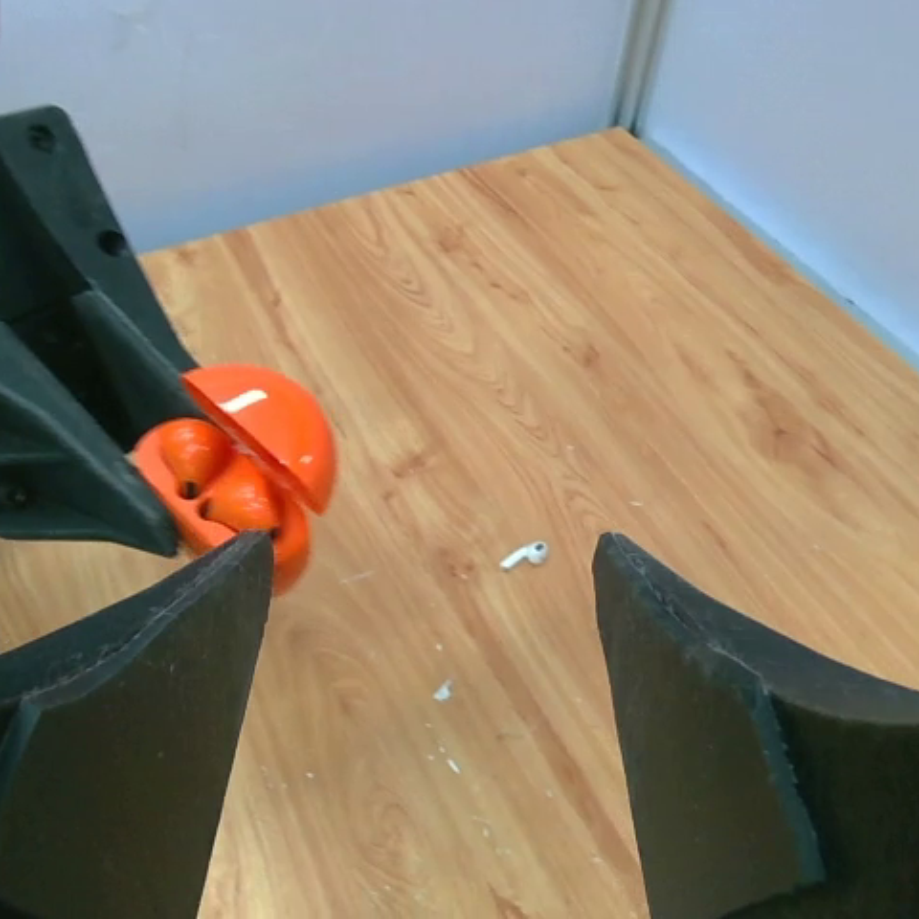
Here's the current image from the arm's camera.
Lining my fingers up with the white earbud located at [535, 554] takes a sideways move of 5 cm to the right.
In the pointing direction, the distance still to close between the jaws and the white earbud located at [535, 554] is 19 cm.
